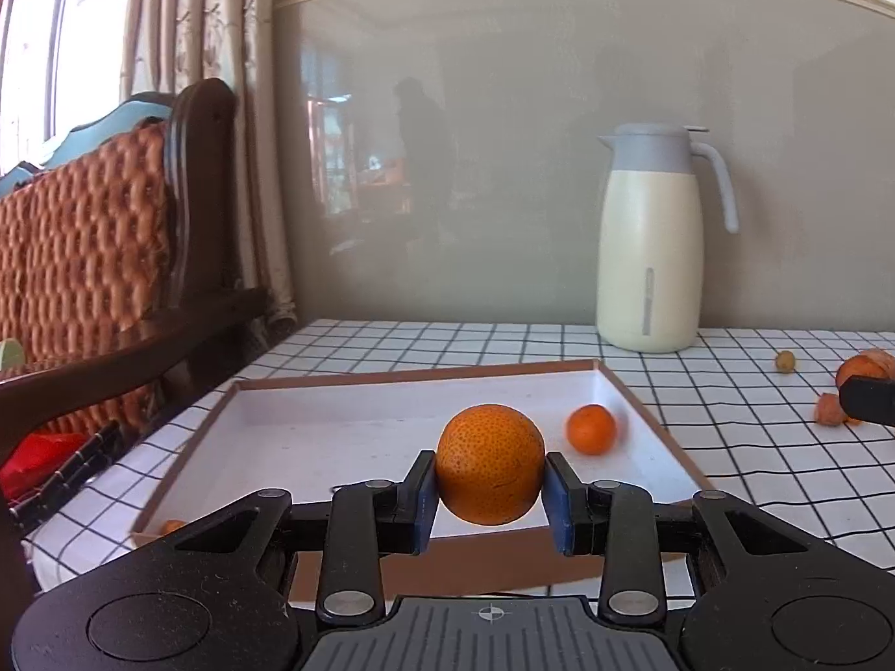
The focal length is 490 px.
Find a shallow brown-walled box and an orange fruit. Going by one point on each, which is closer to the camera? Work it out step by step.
Shallow brown-walled box: pixel (298, 435), depth ≈ 40.1 cm
Orange fruit: pixel (490, 455), depth ≈ 13.5 cm
Depths: 13.5 < 40.1
Closer to the camera: orange fruit
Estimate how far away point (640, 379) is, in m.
0.511
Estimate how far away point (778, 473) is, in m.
0.327
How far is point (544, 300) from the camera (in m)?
0.724
